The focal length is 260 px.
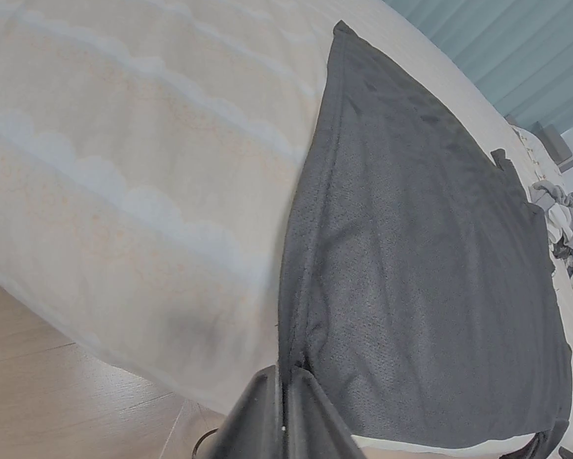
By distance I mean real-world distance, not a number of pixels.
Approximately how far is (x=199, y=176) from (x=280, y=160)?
48 mm

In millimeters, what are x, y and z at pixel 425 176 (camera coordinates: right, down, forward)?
(124, -48, 212)

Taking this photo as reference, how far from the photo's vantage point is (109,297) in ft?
0.28

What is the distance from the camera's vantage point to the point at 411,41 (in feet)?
1.93

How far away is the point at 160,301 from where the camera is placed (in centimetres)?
9.1

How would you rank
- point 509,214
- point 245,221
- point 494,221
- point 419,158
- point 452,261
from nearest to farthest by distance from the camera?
1. point 245,221
2. point 452,261
3. point 419,158
4. point 494,221
5. point 509,214

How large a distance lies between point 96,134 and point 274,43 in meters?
0.18

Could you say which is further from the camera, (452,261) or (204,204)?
(452,261)

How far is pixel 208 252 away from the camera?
0.10 meters

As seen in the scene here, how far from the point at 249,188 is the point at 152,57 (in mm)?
107

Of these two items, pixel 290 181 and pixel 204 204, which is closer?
pixel 204 204

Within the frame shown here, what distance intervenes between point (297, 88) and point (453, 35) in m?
1.64

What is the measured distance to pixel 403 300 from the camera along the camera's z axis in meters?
0.14

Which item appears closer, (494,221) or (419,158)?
(419,158)

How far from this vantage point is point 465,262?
0.19 metres

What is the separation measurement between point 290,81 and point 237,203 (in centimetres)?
12.2

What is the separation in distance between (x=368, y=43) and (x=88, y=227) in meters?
0.39

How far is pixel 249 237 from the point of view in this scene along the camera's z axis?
0.11 meters

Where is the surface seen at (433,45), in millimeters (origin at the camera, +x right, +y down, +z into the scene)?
(620, -782, 861)

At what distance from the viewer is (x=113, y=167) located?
0.10 m

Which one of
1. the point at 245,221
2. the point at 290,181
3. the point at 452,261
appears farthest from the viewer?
the point at 452,261

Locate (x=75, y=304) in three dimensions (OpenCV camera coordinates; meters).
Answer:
(-0.086, 0.030, 0.083)

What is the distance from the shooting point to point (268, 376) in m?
0.08
